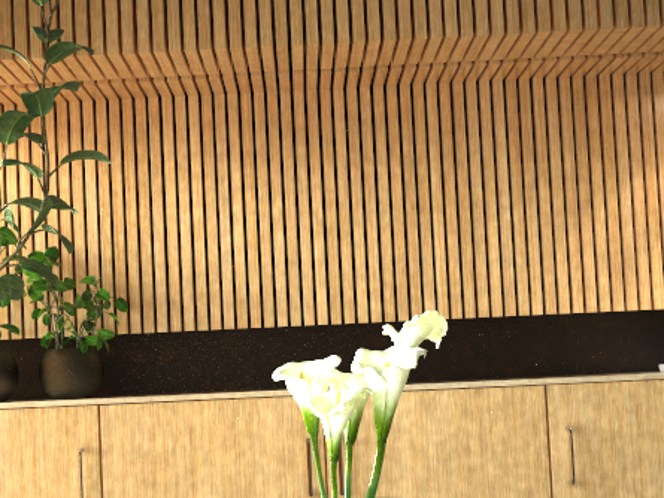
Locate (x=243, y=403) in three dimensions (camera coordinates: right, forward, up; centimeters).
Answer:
(-49, 724, -85)

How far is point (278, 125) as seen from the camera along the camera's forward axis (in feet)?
26.2

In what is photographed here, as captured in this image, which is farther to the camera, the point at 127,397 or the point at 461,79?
the point at 461,79

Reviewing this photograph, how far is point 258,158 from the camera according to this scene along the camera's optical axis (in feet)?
26.2

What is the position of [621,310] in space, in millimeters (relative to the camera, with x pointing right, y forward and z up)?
(1715, 7942, -370)

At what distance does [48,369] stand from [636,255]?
3529 mm

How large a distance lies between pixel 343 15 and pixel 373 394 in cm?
505

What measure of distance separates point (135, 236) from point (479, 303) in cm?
210

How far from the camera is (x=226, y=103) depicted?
821cm

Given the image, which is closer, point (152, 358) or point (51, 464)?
point (51, 464)

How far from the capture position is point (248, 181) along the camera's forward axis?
7.97m

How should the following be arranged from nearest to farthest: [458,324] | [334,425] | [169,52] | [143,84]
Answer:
[334,425]
[169,52]
[143,84]
[458,324]

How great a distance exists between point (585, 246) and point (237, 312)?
2.11m

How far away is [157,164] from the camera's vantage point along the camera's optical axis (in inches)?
313

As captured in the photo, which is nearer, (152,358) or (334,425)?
(334,425)

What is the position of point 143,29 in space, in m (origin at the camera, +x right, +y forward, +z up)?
(-0.98, 6.88, 1.14)

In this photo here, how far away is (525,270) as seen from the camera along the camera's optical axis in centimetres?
795

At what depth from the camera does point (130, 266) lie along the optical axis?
7.90 meters

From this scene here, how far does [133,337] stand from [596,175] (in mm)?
2963

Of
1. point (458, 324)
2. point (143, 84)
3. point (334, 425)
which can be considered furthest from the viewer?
point (458, 324)

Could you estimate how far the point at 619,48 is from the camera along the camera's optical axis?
739 centimetres

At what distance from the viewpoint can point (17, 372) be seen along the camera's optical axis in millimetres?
7523

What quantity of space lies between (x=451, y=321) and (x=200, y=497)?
1.94 m
